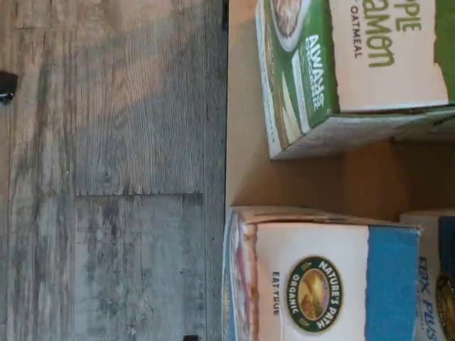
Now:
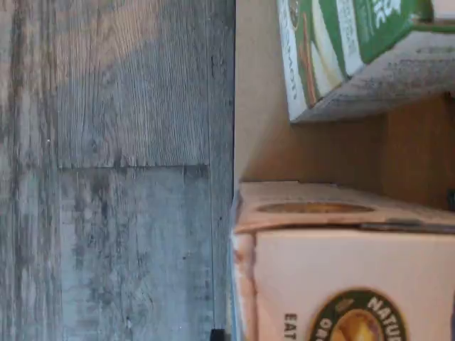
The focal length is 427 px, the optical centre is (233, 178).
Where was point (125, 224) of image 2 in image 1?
[131, 243]
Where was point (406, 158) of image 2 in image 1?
[361, 188]
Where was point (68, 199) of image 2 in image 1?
[83, 222]
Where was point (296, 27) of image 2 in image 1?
[272, 93]
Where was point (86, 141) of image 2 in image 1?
[100, 172]
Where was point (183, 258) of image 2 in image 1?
[180, 272]
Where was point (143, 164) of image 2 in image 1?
[148, 192]
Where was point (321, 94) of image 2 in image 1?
[290, 142]
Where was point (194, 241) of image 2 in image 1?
[190, 258]
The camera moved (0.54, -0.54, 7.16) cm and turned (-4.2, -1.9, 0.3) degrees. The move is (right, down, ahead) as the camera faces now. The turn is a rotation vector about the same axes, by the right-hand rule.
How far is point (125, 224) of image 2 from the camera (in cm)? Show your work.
In image 1: (131, 243)
Lens distortion: small
With the camera's turn undone = (131, 243) rotated by (4.2, 1.9, -0.3) degrees = (147, 211)
Shift in x = 147 - 125 = 22 px
Pixels from centre = 147 - 233 = -86 px
Depth = (focal length * move right - pixels from centre * move ahead) / shift = (427 * 0.54 - (-86) * 7.16) / 22 = (230.58 - (-615.76)) / 22 = 846.34 / 22 = 38.5 cm
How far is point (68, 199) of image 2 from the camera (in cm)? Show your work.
In image 1: (83, 222)
Lens distortion: small
With the camera's turn undone = (83, 222) rotated by (4.2, 1.9, -0.3) degrees = (100, 191)
Shift in x = 100 - 68 = 32 px
Pixels from centre = 100 - 233 = -133 px
Depth = (focal length * move right - pixels from centre * move ahead) / shift = (427 * 0.54 - (-133) * 7.16) / 32 = (230.58 - (-952.28)) / 32 = 1182.86 / 32 = 37.0 cm
